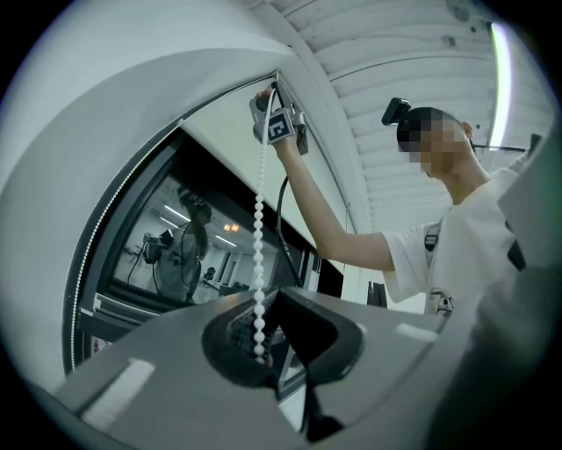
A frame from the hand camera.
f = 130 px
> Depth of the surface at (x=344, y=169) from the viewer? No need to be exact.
125 centimeters
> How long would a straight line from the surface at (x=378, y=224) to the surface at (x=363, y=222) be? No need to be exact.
64 centimeters
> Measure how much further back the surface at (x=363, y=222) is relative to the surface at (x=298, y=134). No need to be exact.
172 centimeters
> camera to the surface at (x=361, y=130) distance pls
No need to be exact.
106 centimeters
